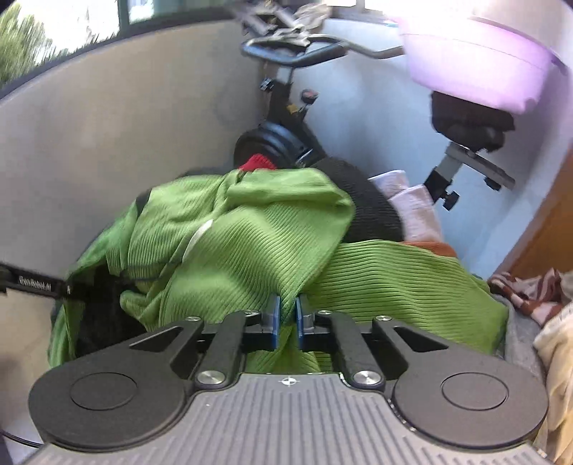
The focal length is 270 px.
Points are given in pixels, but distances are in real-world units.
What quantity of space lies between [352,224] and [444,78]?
1.459ft

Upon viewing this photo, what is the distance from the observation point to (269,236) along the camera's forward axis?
7.48 inches

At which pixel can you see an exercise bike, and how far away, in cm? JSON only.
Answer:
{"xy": [287, 117], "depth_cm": 81.2}

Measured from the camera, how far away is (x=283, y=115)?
816mm

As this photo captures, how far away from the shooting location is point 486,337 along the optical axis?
16.4 cm

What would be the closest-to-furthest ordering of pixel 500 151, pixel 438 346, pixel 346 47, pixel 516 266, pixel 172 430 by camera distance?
pixel 172 430
pixel 438 346
pixel 516 266
pixel 346 47
pixel 500 151

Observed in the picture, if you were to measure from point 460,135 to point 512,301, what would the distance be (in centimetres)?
42.2

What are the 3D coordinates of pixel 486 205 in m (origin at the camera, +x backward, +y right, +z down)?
(-0.574, 0.536, -0.090)

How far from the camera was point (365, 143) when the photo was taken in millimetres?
1009

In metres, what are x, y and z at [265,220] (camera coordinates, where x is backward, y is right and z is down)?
(-0.202, -0.018, -0.014)

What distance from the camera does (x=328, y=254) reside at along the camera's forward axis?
183 millimetres

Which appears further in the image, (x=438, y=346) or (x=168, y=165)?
(x=168, y=165)

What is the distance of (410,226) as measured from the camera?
213 millimetres

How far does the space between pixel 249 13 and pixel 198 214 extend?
0.753m

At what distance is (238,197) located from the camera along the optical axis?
0.219 m

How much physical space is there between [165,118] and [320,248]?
0.997 metres

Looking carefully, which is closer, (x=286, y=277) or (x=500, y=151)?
(x=286, y=277)

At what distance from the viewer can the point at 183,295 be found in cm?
16.8
